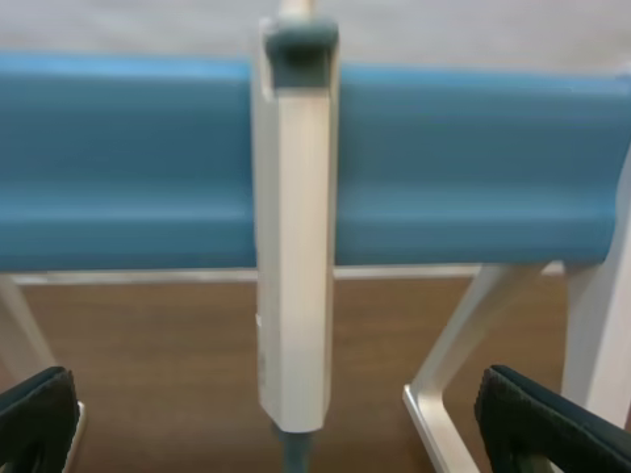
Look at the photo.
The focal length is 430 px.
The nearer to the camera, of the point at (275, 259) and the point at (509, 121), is the point at (275, 259).
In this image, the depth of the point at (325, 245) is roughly 13 centimeters.
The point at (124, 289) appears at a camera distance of 47 centimeters.
